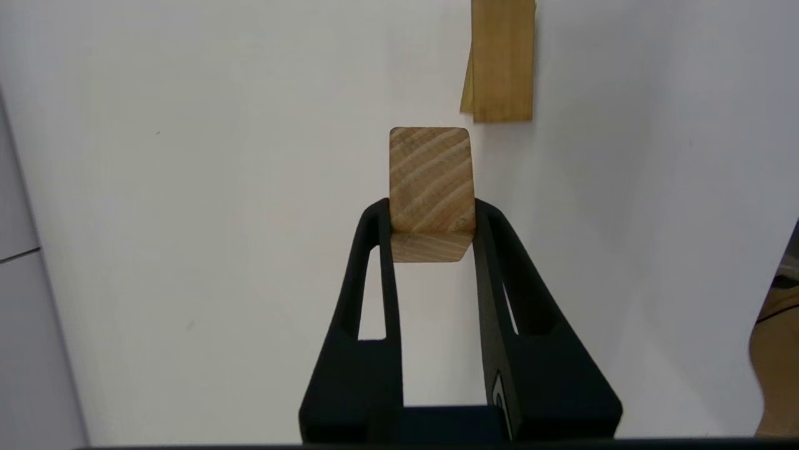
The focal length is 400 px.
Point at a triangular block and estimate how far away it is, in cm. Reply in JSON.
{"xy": [431, 190], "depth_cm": 11.6}
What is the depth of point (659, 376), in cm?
27.7
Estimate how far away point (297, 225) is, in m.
0.301
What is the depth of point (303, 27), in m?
0.255
